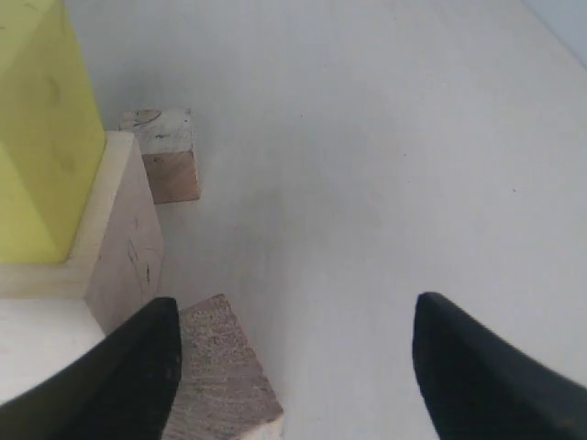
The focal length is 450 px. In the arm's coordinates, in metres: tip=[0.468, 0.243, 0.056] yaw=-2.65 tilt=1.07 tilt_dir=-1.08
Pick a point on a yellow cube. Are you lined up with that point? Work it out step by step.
Yellow cube: at (51, 132)
Spot straight below the gripper: (289, 425)
Error right in the picture: about -0.073 m
Error up in the picture: about 0.050 m
Picture right, in the arm's axes = (cos(yaw), sin(yaw)) = (cos(-2.65), sin(-2.65)) = (-0.882, -0.472)
Picture up, in the arm's axes = (-sin(yaw), cos(yaw)) = (0.472, -0.882)
Move = error right * picture right + error up * picture up = -0.073 * (-0.882, -0.472) + 0.050 * (0.472, -0.882) = (0.088, -0.010) m
Target = tip + move = (0.468, 0.243) + (0.088, -0.010) = (0.556, 0.233) m
Length of the move = sqrt(0.088^2 + (-0.010)^2) = 0.089 m
Lined up (within 0.02 m)? 0.089 >= 0.02, so no
